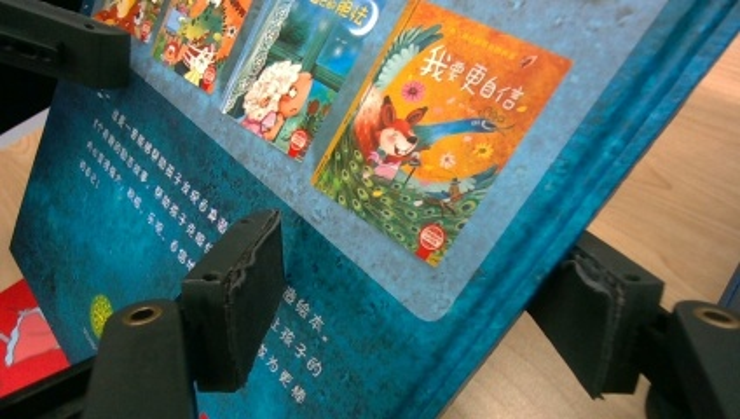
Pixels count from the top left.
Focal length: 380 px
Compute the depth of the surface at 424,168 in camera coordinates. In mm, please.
Roughly 94 mm from the viewpoint.
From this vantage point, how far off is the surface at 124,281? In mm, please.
It's roughly 148 mm from the lens.
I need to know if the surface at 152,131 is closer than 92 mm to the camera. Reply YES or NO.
NO
